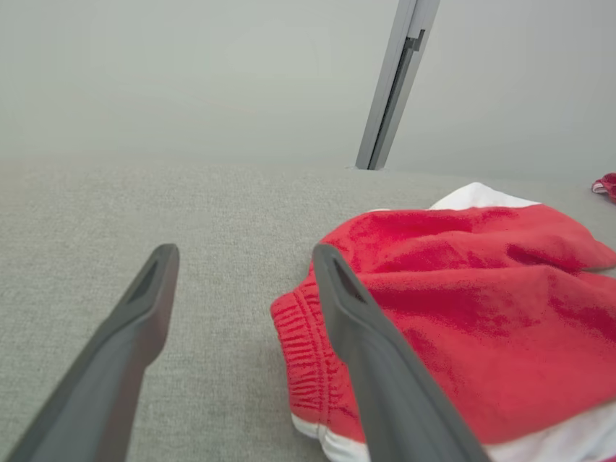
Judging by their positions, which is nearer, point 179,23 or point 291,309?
point 291,309

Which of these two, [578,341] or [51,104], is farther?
[51,104]

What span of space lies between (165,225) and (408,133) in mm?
606

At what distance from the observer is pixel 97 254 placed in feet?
0.788

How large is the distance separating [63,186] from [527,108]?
83.0 cm

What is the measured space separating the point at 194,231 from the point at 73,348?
0.125 metres

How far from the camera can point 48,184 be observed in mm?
319

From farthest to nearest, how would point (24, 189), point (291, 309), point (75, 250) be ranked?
point (24, 189) → point (75, 250) → point (291, 309)

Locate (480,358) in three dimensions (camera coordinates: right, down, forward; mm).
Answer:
(83, 63, 186)

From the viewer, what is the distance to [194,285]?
0.757 feet

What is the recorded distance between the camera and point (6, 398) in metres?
0.152

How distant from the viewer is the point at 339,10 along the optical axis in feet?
1.975

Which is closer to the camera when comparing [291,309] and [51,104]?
[291,309]

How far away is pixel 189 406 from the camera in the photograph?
169 millimetres

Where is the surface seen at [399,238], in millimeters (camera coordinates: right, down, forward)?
(66, 6, 276)

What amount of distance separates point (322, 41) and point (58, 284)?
1.912 feet

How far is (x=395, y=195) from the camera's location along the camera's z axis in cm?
38.5

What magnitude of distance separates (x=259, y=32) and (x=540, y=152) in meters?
0.644

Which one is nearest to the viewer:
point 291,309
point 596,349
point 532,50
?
point 291,309

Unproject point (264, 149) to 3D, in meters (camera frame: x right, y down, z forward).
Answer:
(-0.089, -0.167, 0.723)

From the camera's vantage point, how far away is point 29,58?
0.551 meters

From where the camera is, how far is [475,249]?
0.247 meters

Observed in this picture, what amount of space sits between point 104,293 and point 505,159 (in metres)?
0.849
